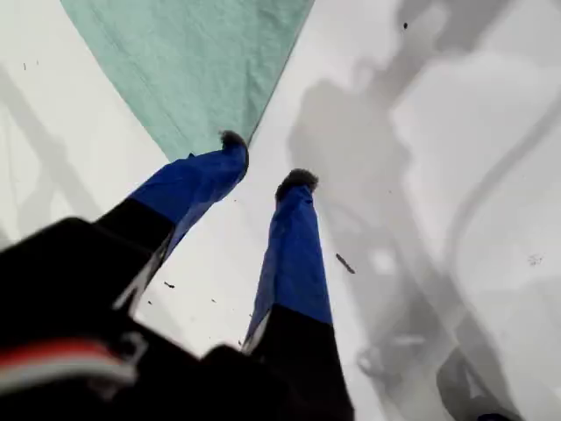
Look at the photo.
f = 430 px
Looking at this photo, what's the depth of the spot at pixel (458,175)? Roughly is fine.

24 centimetres.

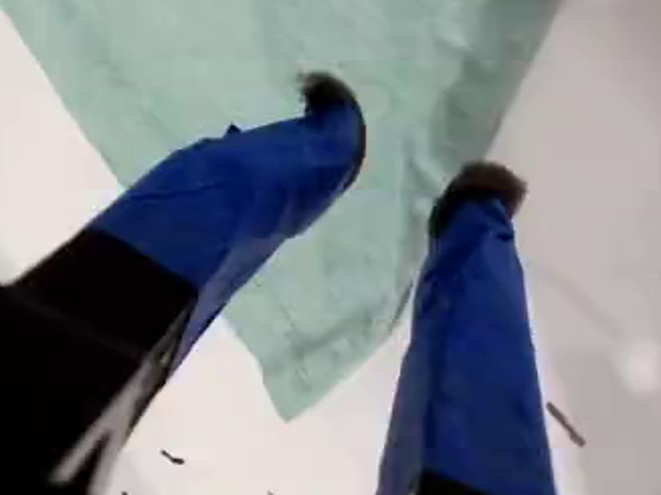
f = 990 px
Looking at this photo, what's the depth of the spot at pixel (573,273)? Roughly is fine.

29 centimetres.

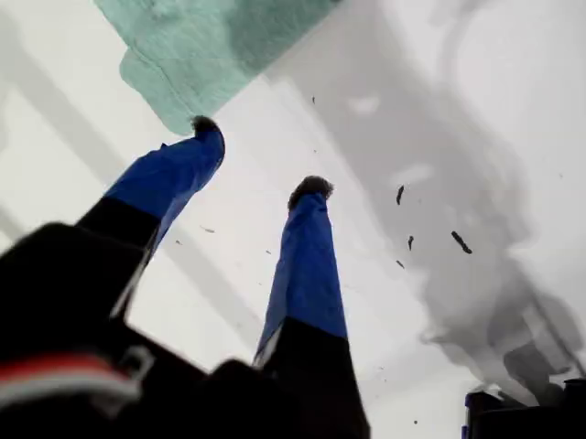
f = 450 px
Looking at this photo, what's the depth of the spot at pixel (218,310)? Roughly is fine.

35 centimetres.

